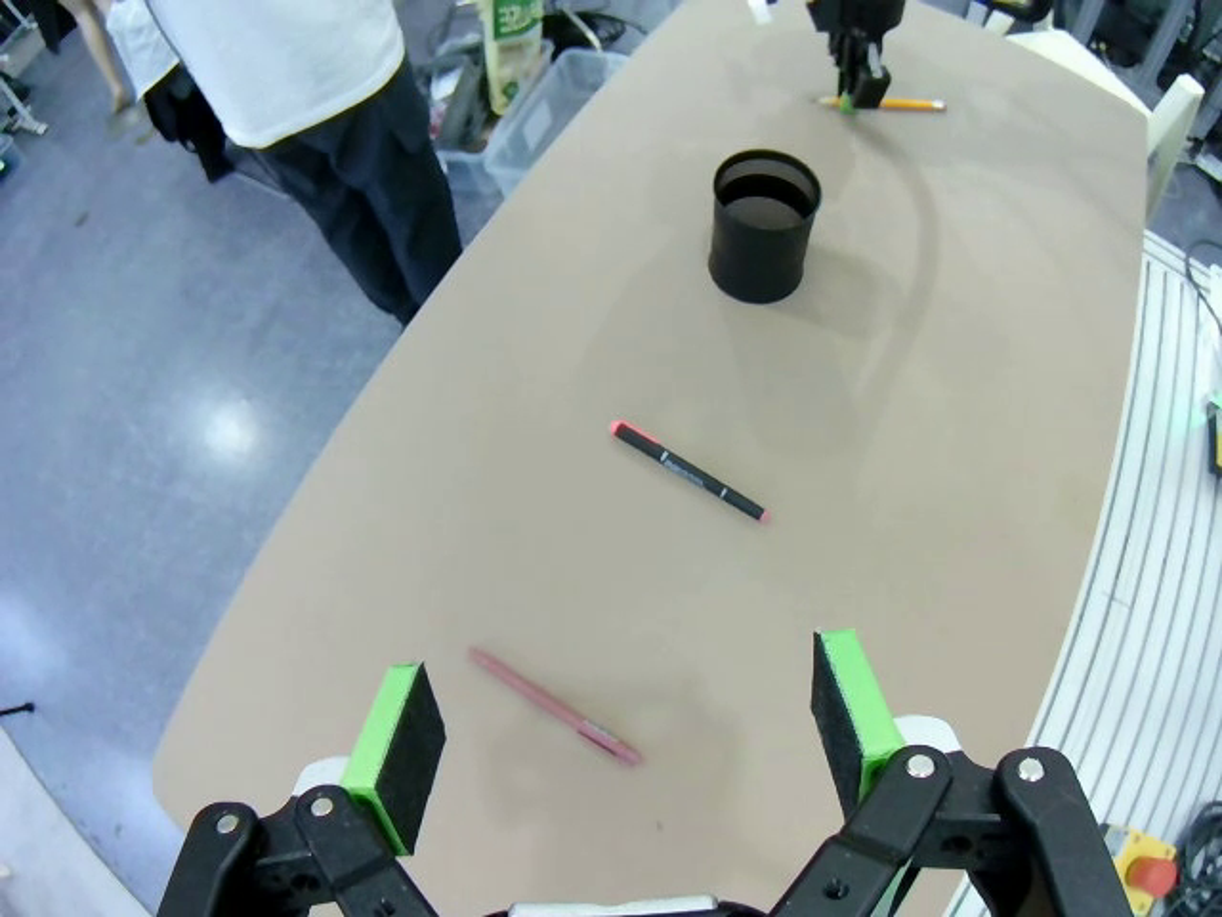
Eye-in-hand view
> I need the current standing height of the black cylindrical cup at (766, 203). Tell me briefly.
It stands 9.8 centimetres high.
